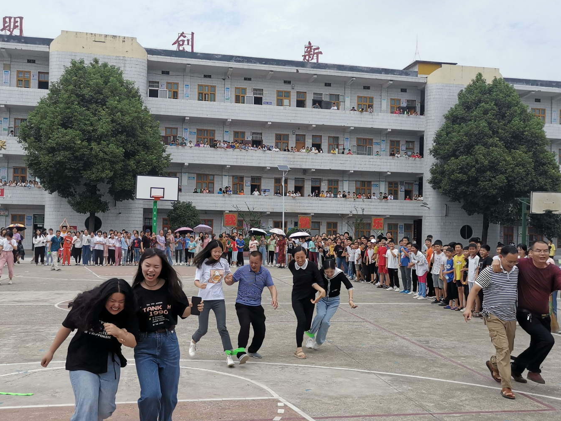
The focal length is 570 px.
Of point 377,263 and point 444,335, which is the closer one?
point 444,335

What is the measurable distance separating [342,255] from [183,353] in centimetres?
1528

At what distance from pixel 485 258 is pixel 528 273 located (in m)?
5.93

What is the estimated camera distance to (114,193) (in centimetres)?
3549

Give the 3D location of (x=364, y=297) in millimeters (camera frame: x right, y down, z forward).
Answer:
(2502, 2591, 17031)

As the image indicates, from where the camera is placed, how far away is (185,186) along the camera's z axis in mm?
41184

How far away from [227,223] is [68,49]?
15.6 m

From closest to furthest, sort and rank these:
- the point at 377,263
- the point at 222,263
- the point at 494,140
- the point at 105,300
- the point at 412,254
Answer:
the point at 105,300
the point at 222,263
the point at 412,254
the point at 377,263
the point at 494,140

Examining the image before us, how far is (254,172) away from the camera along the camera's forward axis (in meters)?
42.6

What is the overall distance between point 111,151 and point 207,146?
9230 millimetres

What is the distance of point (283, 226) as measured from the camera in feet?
137

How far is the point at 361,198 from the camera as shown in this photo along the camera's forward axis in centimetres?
4308

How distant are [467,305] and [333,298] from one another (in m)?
2.77

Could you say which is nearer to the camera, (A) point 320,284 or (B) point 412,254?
(A) point 320,284

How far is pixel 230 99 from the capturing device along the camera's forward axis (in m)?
42.4

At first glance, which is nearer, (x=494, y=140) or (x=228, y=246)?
(x=228, y=246)

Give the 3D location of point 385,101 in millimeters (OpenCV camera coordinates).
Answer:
(8094, -8454, 44580)

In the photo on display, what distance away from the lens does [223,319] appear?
8.27 m

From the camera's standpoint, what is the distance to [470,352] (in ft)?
31.3

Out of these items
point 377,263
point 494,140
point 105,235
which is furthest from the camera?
point 494,140

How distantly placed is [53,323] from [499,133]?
3424 centimetres

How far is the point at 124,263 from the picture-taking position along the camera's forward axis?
98.8 feet

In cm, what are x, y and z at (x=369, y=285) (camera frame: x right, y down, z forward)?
(326, 276, 2112)
